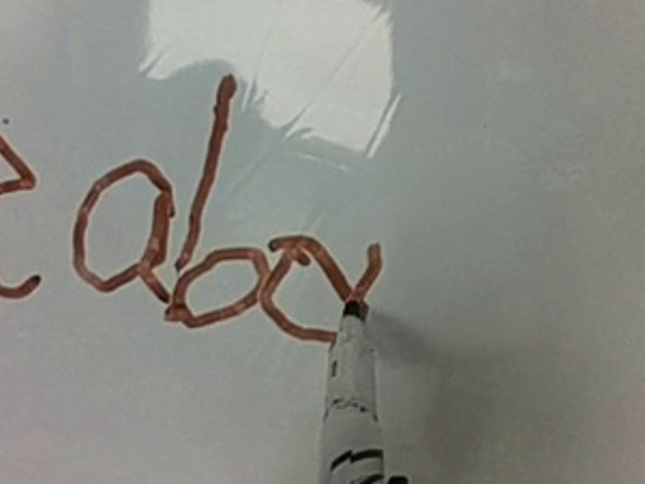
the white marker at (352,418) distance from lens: 11.3 cm.
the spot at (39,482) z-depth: 17.4 cm.
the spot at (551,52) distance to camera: 12.7 cm.
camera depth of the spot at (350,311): 14.7 cm.
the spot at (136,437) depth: 16.4 cm.
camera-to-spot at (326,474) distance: 10.4 cm.
